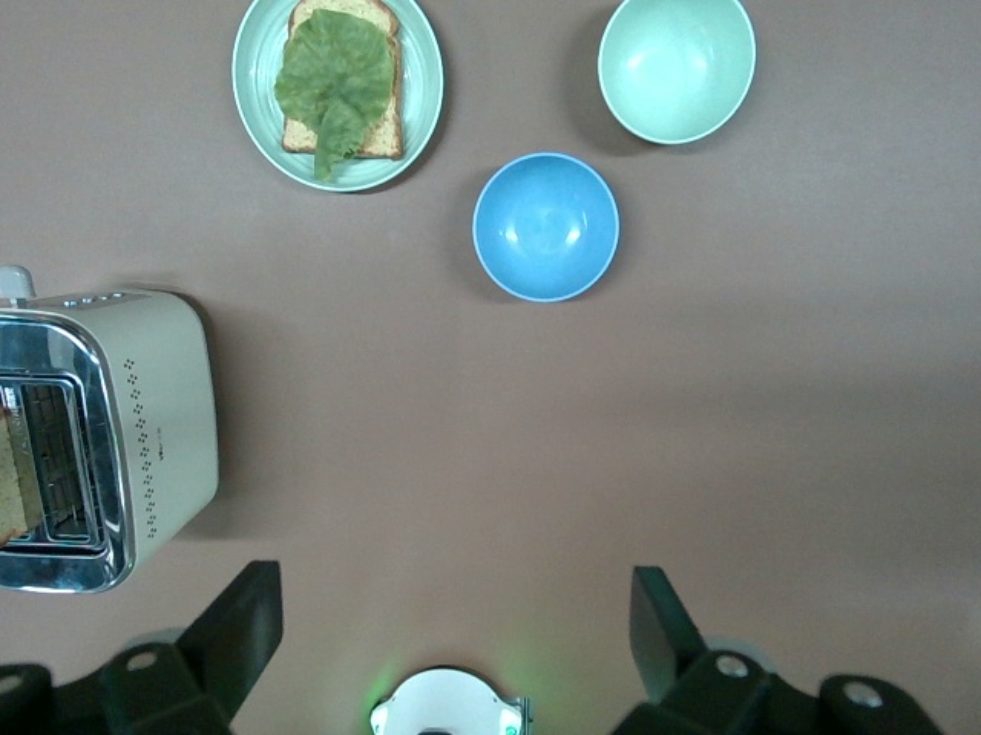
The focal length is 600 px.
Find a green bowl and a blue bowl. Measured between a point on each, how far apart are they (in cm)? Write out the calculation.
Green bowl: pixel (676, 57), depth ≈ 55.2 cm
Blue bowl: pixel (546, 218), depth ≈ 58.9 cm
Difference in the image plane ≈ 18.6 cm
Depth difference = 58.9 - 55.2 = 3.7 cm
Total distance = √(difference in the image plane² + depth difference²) = √(18.6² + 3.7²) = 19.0 cm
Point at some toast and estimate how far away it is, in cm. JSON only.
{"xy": [383, 141], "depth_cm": 56.2}
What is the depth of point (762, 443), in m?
0.648
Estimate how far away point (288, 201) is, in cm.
60.3
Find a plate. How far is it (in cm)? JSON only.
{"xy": [256, 57], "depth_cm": 56.1}
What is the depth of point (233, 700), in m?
0.125
